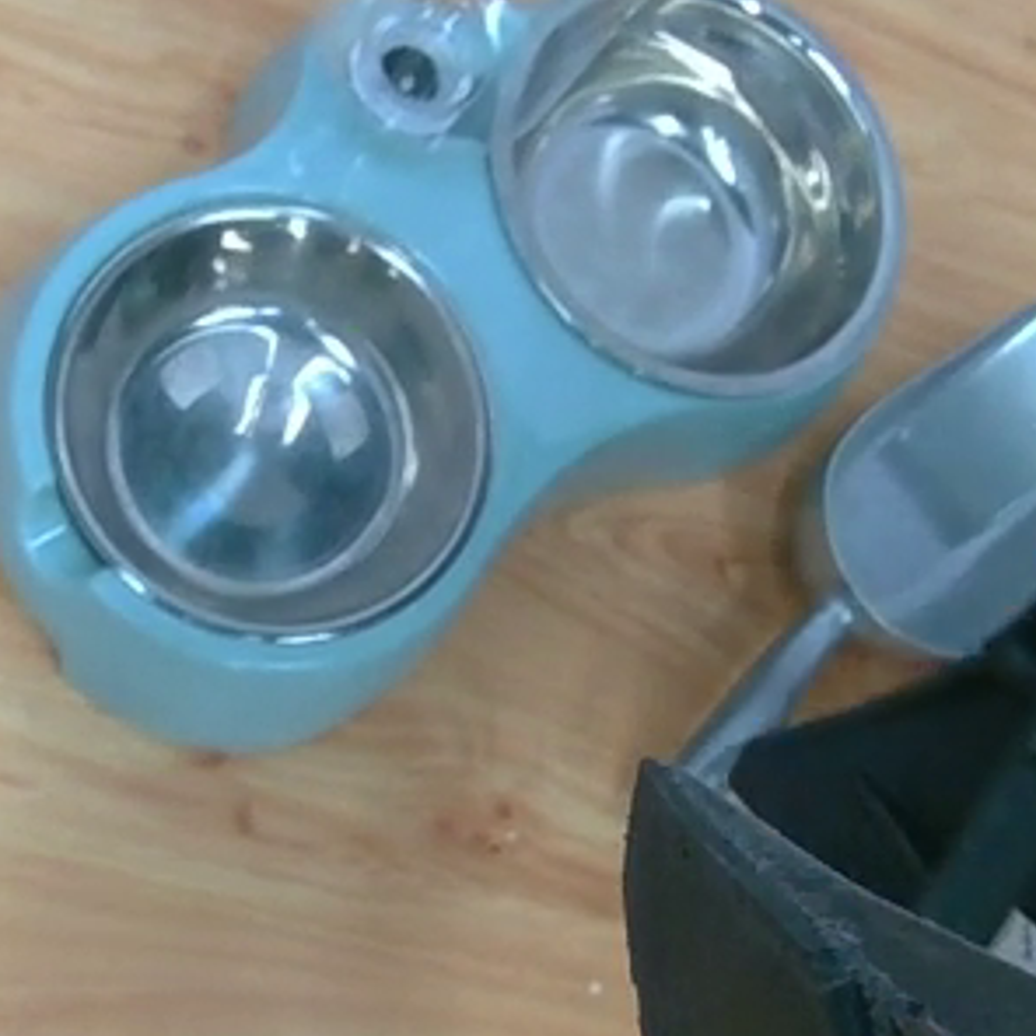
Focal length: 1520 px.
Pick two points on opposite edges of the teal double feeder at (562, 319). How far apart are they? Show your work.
True span ~ 18.4 cm
Opposite edges: (263, 71), (737, 465)
Span in the image = sqrt((737 - 263)**2 + (465 - 71)**2) = 616 px
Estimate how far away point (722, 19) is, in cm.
46.1
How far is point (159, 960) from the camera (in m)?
0.416
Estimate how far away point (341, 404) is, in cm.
42.5
